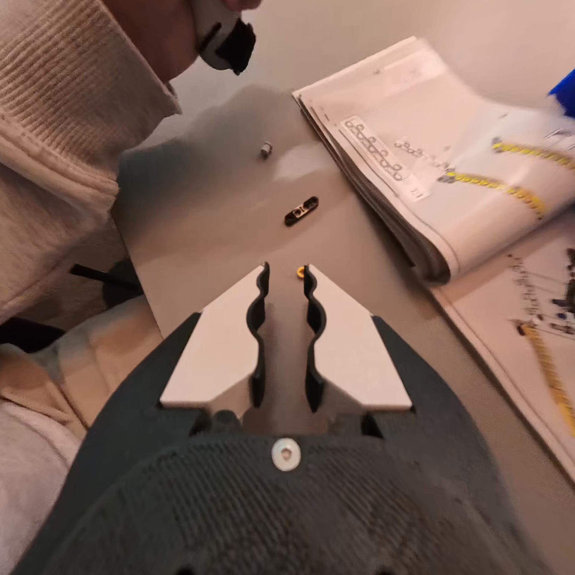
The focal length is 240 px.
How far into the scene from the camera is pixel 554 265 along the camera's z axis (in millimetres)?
173

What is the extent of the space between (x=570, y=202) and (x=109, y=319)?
0.389 meters

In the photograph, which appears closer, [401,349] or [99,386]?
[401,349]

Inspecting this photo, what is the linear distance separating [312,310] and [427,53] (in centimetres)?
26.6

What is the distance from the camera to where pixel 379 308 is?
0.173m

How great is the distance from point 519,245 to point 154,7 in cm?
26.7

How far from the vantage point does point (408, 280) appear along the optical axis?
0.579 feet

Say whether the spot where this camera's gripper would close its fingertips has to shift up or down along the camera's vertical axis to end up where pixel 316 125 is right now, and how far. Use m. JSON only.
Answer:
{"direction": "up", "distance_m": 0.120}

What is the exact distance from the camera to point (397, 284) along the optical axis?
0.578 ft

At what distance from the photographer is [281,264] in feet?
0.596

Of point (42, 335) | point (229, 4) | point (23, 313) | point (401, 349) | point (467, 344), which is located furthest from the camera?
point (23, 313)

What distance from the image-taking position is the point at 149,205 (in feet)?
0.633

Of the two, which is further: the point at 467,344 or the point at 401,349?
the point at 467,344

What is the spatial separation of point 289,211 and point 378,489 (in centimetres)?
17.5

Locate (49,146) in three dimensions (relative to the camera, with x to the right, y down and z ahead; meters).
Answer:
(-0.123, -0.073, 0.125)

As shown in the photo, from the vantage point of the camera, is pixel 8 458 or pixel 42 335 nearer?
pixel 8 458

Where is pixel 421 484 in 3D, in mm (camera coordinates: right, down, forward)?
(25, 37, 46)

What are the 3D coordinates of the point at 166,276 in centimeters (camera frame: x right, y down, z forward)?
(-9.1, -0.8, 18.2)

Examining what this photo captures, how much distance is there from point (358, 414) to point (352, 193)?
17.2 cm

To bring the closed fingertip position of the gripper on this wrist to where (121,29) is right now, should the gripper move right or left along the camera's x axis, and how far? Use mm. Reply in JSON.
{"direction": "left", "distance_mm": 78}

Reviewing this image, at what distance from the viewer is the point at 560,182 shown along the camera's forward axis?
5.80 inches

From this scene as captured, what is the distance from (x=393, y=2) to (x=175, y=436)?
14.57 inches

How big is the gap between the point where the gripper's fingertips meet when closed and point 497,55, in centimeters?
27.2

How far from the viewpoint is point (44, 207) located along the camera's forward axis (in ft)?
0.469

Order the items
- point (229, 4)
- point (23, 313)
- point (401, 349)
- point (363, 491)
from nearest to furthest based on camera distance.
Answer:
point (363, 491) < point (401, 349) < point (229, 4) < point (23, 313)

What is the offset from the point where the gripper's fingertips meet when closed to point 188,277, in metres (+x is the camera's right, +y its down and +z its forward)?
(-0.074, 0.007, 0.029)

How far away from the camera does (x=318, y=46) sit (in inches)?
8.63
